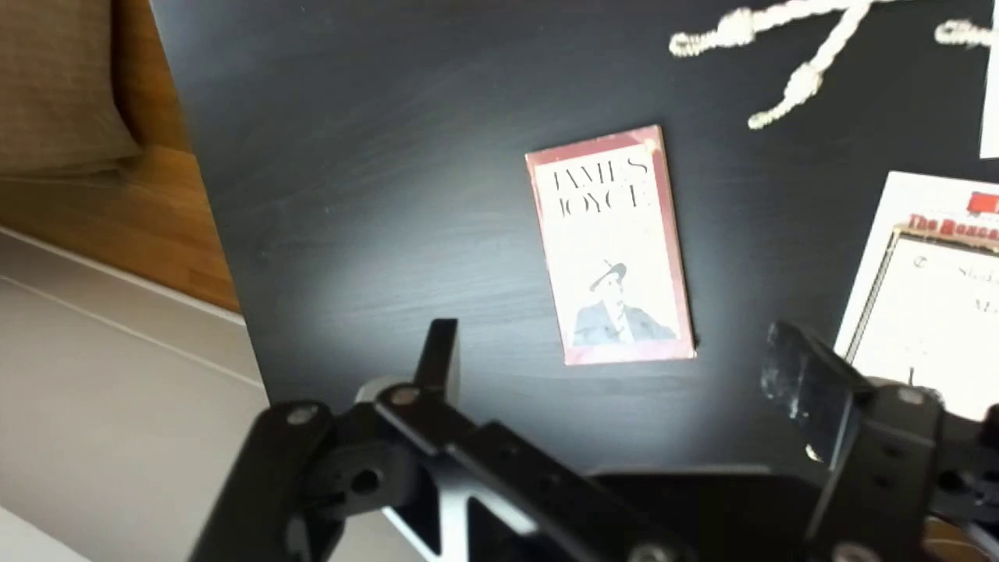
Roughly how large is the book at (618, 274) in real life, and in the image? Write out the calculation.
Real span ≈ 18.5 cm
Opposite edges: (592, 139), (635, 361)
Span in the image = √((635 − 592)² + (361 − 139)²) = 226 px
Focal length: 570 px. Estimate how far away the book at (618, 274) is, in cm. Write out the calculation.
Distance = focal length × real span / span in the image = 570 × 18.5 / 226 = 46.7 cm
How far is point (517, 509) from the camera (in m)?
0.080
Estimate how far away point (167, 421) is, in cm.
92.3
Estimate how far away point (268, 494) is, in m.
0.087
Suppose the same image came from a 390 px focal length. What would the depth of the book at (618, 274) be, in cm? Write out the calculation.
Distance = focal length × real span / span in the image = 390 × 18.5 / 226 = 31.9 cm
